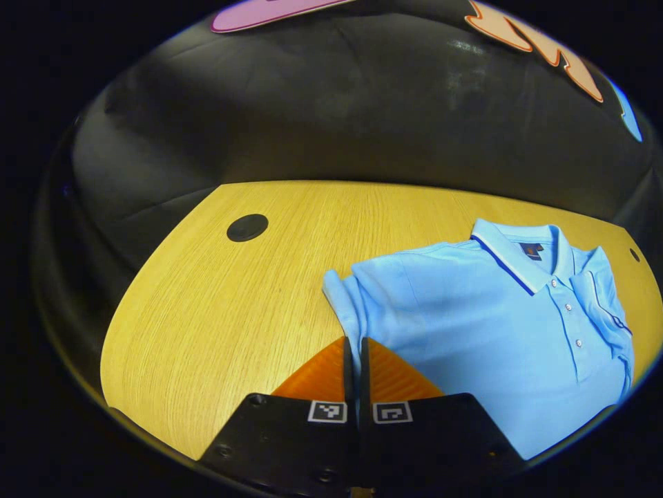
[request] From the sleeve seen at [342, 298], how far is pixel [498, 122], in centimeters? Tell me briefly.
[reply] About 30.7 cm.
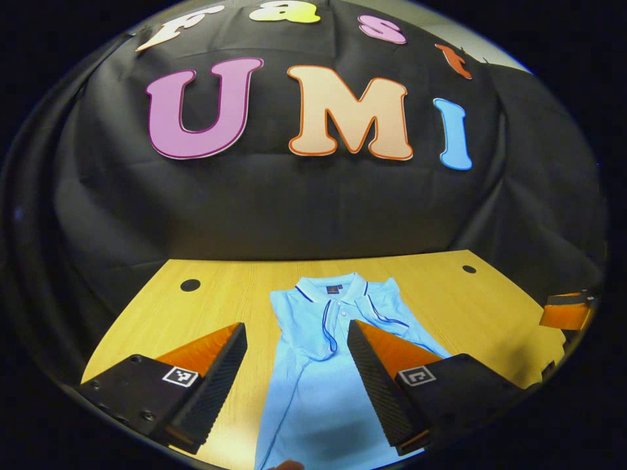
[request] From the light blue polo shirt seen at [308, 384], how far is the wooden table seen at [454, 296], in centimeters? Tell me briefly.
[reply] About 39.6 cm.
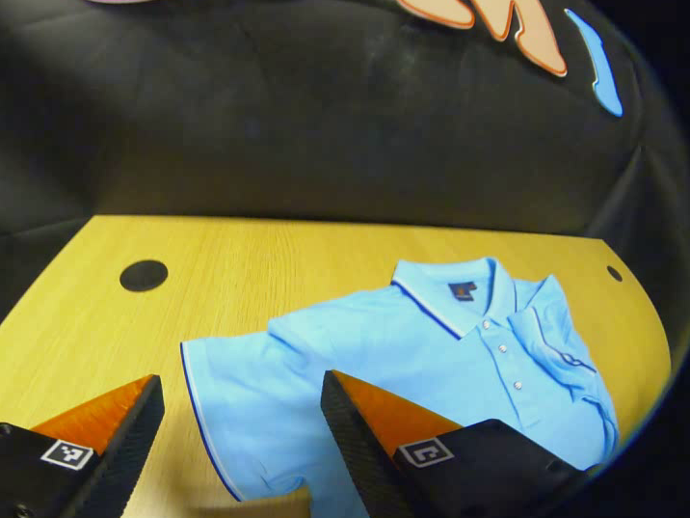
[request] From the shirt seen at [399, 362], how far is pixel [238, 291], in centimeters? Tell me briefly.
[reply] About 15.3 cm.
